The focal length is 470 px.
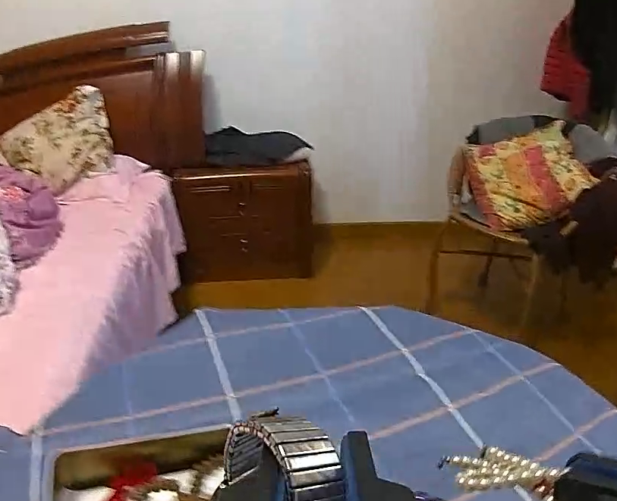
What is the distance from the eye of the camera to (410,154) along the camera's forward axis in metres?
2.226

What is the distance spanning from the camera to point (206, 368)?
43.8 centimetres

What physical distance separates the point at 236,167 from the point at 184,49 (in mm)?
620

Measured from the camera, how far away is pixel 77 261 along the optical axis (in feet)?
3.466

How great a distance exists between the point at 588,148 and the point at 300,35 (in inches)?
49.89

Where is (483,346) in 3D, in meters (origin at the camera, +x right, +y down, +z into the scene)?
(0.191, 0.099, 0.475)

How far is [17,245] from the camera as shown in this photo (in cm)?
101.2

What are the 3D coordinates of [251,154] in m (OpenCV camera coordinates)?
(-0.225, -0.386, 1.841)

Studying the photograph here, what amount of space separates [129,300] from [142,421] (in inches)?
28.00

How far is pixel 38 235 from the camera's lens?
108.6 cm

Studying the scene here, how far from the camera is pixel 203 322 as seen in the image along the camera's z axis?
50.7 centimetres

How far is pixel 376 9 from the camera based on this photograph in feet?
6.293

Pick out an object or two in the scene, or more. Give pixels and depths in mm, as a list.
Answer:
- metal wristwatch (307, 490): 94 mm
- tin (125, 463): 303 mm

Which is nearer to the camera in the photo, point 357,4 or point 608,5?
point 608,5

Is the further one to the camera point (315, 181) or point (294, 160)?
point (315, 181)

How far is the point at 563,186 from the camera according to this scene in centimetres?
135.3

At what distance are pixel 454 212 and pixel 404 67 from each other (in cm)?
90.4

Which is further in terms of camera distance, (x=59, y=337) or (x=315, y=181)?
(x=315, y=181)
